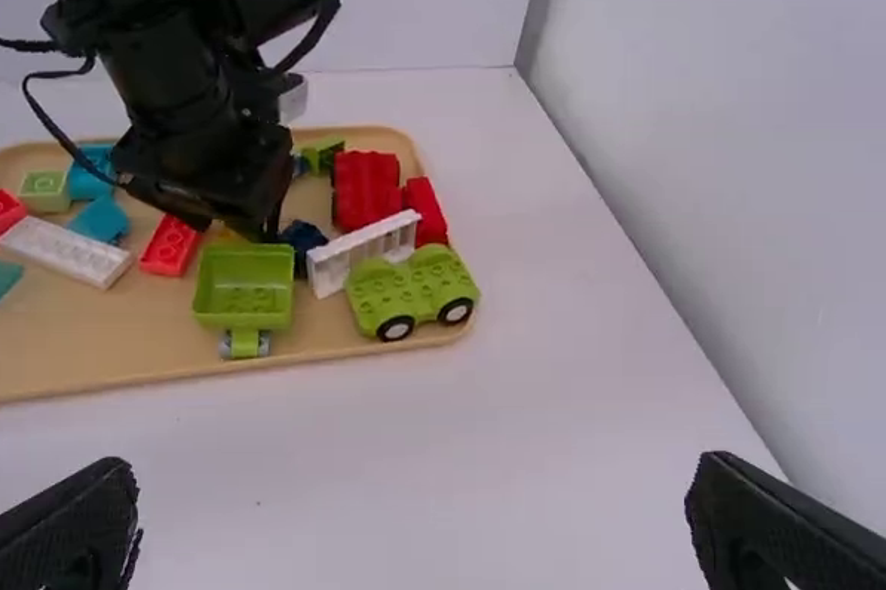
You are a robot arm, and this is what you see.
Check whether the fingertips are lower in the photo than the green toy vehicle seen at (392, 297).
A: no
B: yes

B

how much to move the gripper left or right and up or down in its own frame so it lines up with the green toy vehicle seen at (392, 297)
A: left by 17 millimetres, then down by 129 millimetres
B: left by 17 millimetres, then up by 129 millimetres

A

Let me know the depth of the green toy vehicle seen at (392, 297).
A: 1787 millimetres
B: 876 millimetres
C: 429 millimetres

C

